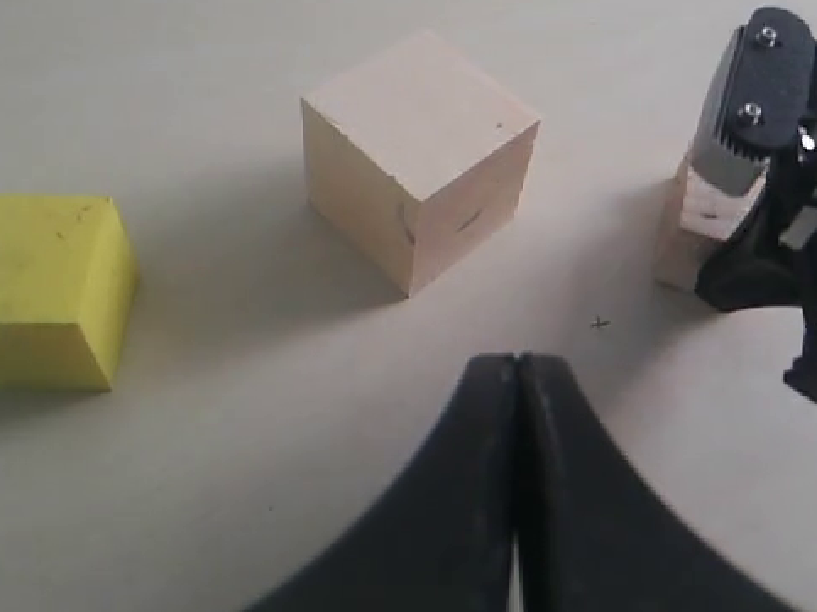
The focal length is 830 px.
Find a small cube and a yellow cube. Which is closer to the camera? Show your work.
Small cube: at (420, 144), depth ≈ 37.0 cm
Yellow cube: at (58, 274), depth ≈ 32.7 cm
Compare the depths: 32.7 < 37.0
Answer: yellow cube
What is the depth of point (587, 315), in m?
0.422
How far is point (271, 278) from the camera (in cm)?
40.7
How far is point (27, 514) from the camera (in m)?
0.327
